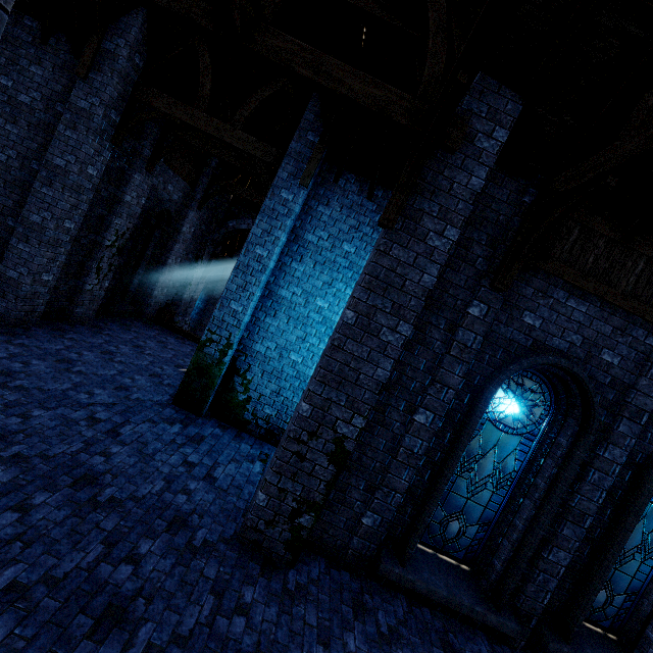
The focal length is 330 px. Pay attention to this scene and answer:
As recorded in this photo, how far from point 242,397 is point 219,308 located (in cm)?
236

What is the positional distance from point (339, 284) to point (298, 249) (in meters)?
1.35

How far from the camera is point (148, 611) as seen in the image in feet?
11.8

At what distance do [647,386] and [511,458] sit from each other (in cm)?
241

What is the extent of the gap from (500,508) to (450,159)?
235 inches

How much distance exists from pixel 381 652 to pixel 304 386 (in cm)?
511

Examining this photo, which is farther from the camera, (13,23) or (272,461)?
(13,23)

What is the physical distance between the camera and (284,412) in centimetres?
848

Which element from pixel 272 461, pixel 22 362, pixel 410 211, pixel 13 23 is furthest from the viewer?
pixel 13 23

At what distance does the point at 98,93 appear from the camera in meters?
7.80

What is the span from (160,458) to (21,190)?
7767mm

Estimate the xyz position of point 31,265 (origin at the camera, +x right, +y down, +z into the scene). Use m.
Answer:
(-7.27, -1.49, 8.03)

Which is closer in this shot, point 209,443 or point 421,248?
point 421,248

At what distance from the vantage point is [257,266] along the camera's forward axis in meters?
8.00

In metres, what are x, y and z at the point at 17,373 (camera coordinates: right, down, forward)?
(-6.17, 0.95, 6.52)

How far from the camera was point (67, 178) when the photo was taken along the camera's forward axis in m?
7.91

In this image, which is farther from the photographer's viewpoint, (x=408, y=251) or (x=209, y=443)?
(x=209, y=443)

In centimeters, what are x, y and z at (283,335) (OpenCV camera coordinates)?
(-111, 22, 837)

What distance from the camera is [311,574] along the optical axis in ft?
16.7

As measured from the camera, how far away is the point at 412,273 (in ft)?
15.7

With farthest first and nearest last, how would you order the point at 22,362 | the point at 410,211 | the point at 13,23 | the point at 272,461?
the point at 13,23
the point at 22,362
the point at 272,461
the point at 410,211

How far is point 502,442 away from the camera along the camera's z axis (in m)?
5.82

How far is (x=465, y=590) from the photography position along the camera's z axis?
5.42 metres
